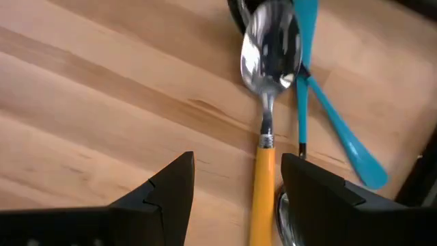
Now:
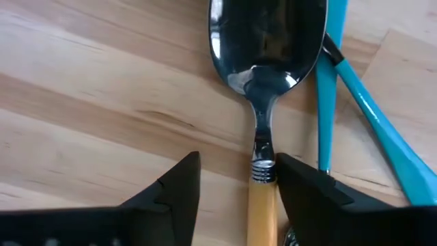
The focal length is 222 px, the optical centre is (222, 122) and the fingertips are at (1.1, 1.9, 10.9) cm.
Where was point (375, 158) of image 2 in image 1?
[334, 141]
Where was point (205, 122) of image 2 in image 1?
[229, 109]
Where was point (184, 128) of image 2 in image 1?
[215, 112]
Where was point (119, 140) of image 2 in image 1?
[173, 118]
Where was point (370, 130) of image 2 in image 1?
[330, 122]
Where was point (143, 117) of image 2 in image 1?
[191, 104]
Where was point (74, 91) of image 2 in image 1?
[152, 84]
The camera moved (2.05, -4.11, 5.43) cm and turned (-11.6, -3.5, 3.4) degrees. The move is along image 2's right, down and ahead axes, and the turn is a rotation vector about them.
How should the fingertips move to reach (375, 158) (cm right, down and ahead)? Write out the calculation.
Same point in image 1: (334, 141)
Lens distortion: small
With the camera's turn undone = (334, 141) rotated by (11.6, 3.5, -3.4) degrees = (352, 88)
Disparity in y = 88 - 158 = -70 px
Pixels from centre = 88 - 122 = -34 px
Depth = (focal length × move down - pixels from centre × move ahead) / disparity = (222 × (-4.11) - (-34) × 5.43) / (-70) = (-912.42 - (-184.62)) / (-70) = -727.8 / (-70) = 10.4 cm
Right of the camera = (x - centre x) × depth / focal length = (375 - 222) × 10.4 / 222 = 7.2 cm
Down from the camera = (y - centre y) × depth / focal length = (158 - 122) × 10.4 / 222 = 1.7 cm
Offset = (right, down, depth) - fingertips = (7.2, 1.7, 10.4) - (1.1, 1.9, 10.9) = (6.1, -0.2, -0.5) cm
Would the fingertips close on that exact spot? no
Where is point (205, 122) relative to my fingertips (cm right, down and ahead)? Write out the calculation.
Same point in image 1: (229, 109)
Lens distortion: small
With the camera's turn undone = (229, 109) rotated by (11.6, 3.5, -3.4) degrees = (241, 62)
Disparity in y = 62 - 122 = -60 px
Pixels from centre = 62 - 122 = -60 px
Depth = (focal length × move down - pixels from centre × move ahead) / disparity = (222 × (-4.11) - (-60) × 5.43) / (-60) = (-912.42 - (-325.8)) / (-60) = -586.62 / (-60) = 9.8 cm
Right of the camera = (x - centre x) × depth / focal length = (205 - 222) × 9.8 / 222 = -0.8 cm
Down from the camera = (y - centre y) × depth / focal length = (122 - 122) × 9.8 / 222 = 0.0 cm
Offset = (right, down, depth) - fingertips = (-0.8, 0.0, 9.8) - (1.1, 1.9, 10.9) = (-1.9, -1.9, -1.1) cm
Would the fingertips close on that exact spot? no
